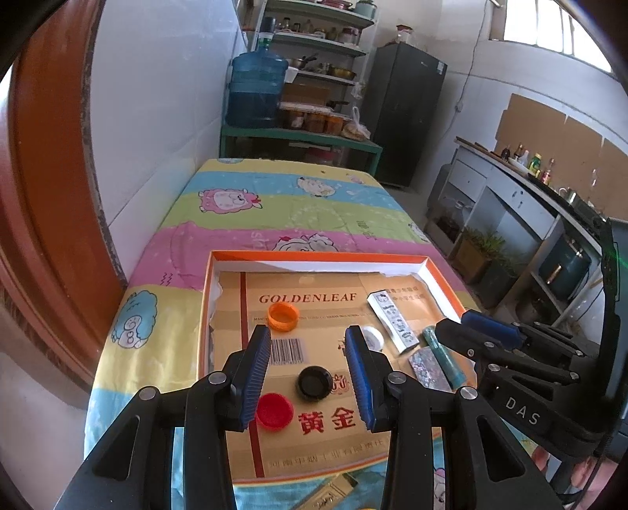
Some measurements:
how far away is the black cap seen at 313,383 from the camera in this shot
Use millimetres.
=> 185 mm
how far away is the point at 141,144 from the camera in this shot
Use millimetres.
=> 231 mm
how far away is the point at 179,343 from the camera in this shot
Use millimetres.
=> 198 mm
